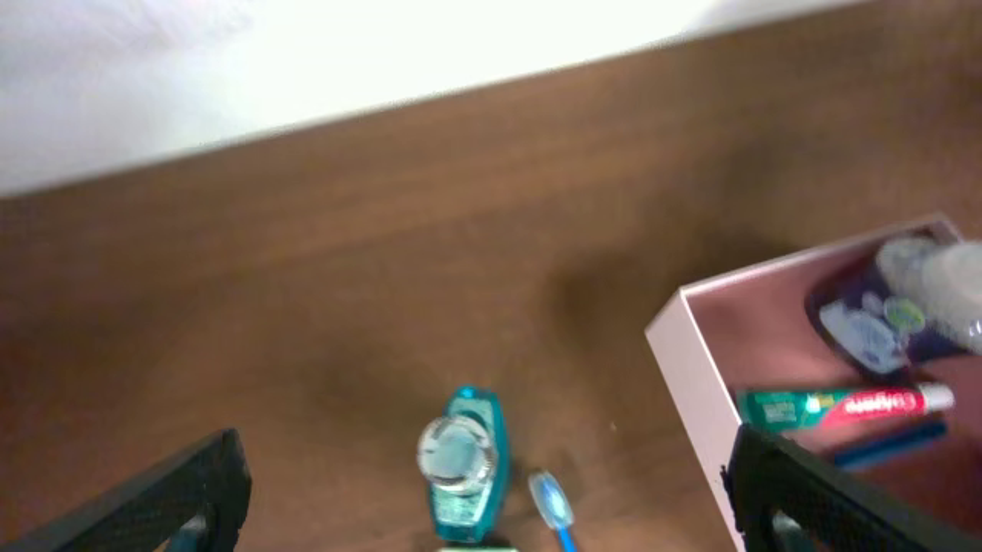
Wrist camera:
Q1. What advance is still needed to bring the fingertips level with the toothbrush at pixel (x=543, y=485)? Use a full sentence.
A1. The gripper's remaining advance to be level with the toothbrush at pixel (x=543, y=485) is 17.5 centimetres.

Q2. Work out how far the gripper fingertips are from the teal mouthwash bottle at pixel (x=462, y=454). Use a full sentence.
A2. The separation between the fingertips and the teal mouthwash bottle at pixel (x=462, y=454) measures 12.3 centimetres.

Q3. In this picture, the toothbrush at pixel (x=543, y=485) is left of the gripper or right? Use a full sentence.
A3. To center on the toothbrush at pixel (x=543, y=485), the arm must translate right.

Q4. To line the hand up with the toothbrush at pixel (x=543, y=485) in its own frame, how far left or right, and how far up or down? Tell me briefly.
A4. Move 3.6 centimetres right and 20.9 centimetres down.

